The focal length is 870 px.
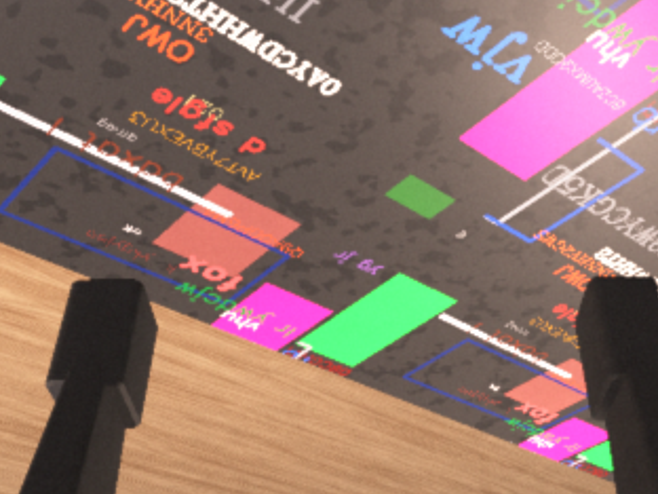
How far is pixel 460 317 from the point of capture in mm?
473

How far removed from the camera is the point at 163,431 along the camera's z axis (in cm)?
233.8

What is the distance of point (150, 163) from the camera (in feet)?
1.235

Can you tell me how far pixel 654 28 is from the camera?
0.314 m

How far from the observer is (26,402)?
2.204 meters

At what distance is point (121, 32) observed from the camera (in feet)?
1.049
